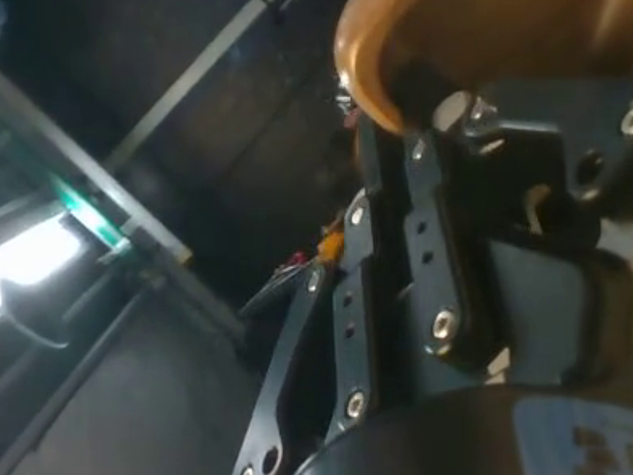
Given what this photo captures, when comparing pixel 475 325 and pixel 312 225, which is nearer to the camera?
pixel 475 325

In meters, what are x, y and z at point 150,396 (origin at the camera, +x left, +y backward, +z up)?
(0.609, -3.594, -0.586)

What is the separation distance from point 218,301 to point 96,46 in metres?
1.173

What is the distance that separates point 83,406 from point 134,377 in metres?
0.348

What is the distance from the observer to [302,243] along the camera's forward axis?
4.217 meters

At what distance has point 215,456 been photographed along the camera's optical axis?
3679 millimetres

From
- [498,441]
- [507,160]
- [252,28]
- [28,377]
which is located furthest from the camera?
[252,28]

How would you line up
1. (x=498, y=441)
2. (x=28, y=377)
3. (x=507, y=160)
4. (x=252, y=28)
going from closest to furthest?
(x=498, y=441)
(x=507, y=160)
(x=28, y=377)
(x=252, y=28)

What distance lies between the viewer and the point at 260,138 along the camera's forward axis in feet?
13.354

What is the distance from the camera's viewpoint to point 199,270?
4.249 meters

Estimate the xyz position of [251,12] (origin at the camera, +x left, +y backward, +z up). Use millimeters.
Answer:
(259, -3895, 891)

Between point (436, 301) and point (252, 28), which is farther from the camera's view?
point (252, 28)

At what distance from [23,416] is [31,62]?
65.79 inches

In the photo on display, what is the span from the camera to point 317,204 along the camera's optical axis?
4162mm

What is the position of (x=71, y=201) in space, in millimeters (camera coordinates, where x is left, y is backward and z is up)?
(978, -3911, 145)

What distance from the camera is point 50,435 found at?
3.063 meters

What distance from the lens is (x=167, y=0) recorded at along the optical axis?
156.83 inches

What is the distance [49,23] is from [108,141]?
1.749ft

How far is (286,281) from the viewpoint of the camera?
13.530 feet

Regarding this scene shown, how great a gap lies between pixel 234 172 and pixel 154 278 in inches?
22.01

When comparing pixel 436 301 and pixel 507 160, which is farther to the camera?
pixel 507 160

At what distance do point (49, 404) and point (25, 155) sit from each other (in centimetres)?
119.6

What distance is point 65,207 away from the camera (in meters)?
3.927
